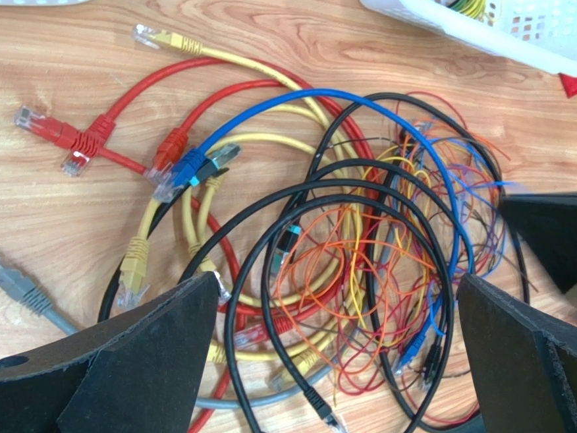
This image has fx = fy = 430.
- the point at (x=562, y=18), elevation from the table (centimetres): 7.2
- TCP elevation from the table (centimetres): 18.0
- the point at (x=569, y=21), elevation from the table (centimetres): 7.7
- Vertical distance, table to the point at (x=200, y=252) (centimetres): 1.9
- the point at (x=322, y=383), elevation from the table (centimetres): 0.0
